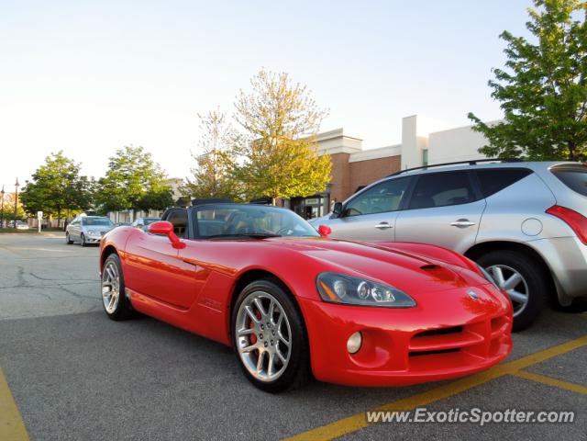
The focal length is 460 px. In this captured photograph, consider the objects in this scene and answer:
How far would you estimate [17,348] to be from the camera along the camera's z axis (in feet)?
12.5

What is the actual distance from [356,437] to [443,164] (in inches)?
162

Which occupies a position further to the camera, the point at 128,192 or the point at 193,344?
the point at 128,192

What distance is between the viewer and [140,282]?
4.36 meters

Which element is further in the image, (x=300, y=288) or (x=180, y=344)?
(x=180, y=344)

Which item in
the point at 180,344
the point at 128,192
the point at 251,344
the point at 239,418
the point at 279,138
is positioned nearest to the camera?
the point at 239,418

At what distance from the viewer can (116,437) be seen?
2.27 m

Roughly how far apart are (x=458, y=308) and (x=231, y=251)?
158 centimetres

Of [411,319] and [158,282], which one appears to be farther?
[158,282]

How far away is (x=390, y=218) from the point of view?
569 cm

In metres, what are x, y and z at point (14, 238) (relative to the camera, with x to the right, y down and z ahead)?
(-17.11, 1.10, 28.06)

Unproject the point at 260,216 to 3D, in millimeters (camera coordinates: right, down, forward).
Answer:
(-305, -39, 4293)

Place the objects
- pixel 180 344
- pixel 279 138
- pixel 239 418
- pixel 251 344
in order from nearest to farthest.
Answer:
pixel 239 418, pixel 251 344, pixel 180 344, pixel 279 138

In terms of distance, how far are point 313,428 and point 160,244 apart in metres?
2.38

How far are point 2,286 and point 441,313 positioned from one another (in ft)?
23.5

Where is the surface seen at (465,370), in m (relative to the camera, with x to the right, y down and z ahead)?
(0.95, 0.83, 2.52)

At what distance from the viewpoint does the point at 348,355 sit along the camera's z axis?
2.48 m

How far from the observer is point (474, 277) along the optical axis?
10.6 feet

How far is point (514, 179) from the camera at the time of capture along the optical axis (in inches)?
187

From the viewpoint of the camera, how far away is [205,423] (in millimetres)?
2436

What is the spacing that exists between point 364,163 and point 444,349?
2757cm

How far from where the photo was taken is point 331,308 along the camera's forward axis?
8.32 feet

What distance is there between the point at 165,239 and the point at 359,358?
7.62 ft
